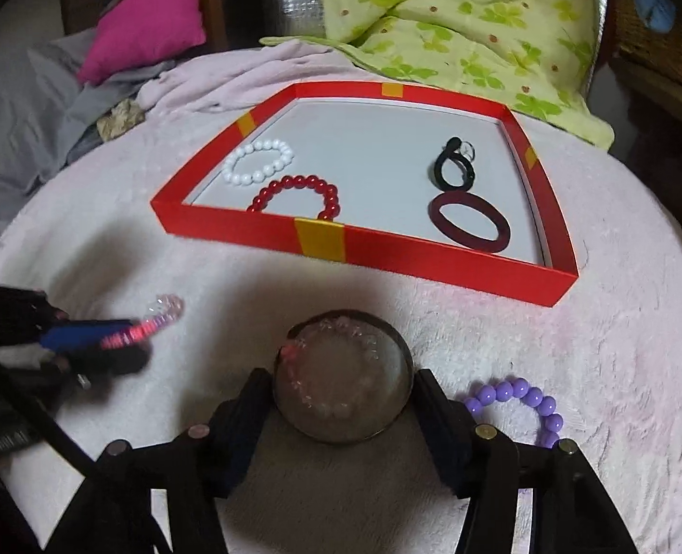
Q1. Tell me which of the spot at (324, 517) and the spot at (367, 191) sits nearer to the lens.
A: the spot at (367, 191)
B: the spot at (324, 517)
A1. B

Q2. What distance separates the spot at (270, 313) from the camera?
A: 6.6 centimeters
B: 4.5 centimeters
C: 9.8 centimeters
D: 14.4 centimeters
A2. D

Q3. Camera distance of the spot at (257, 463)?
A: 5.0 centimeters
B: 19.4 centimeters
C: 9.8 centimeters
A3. C

